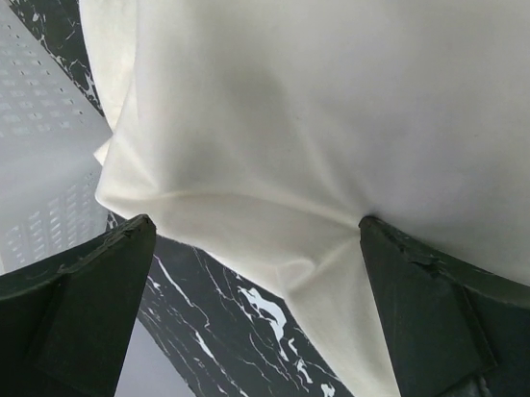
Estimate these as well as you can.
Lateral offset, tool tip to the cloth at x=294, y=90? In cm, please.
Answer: right 1.2 cm
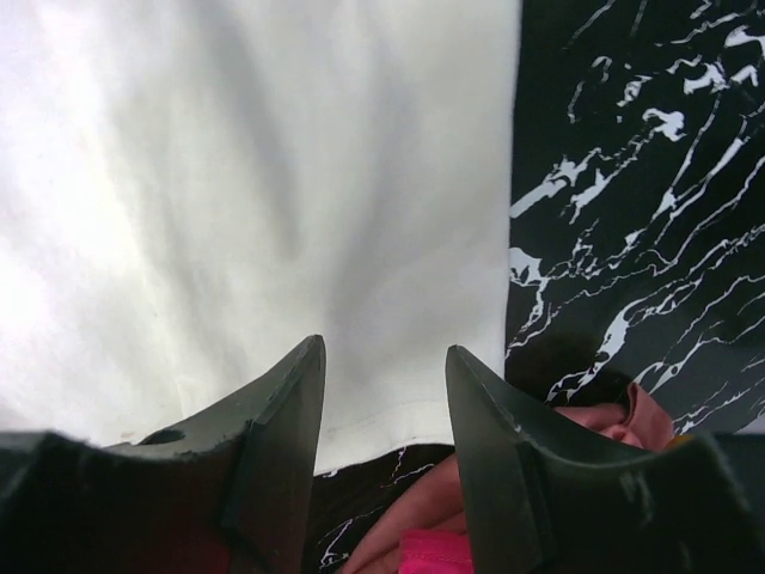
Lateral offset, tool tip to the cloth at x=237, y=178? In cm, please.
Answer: left 4.3 cm
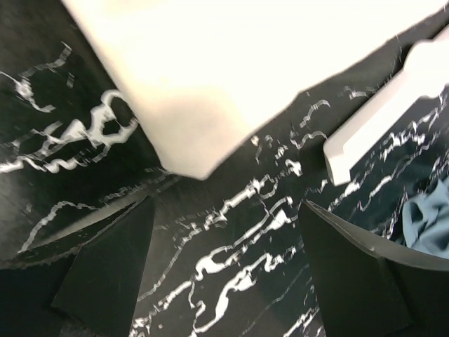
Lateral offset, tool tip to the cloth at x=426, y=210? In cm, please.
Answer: right 29.4 cm
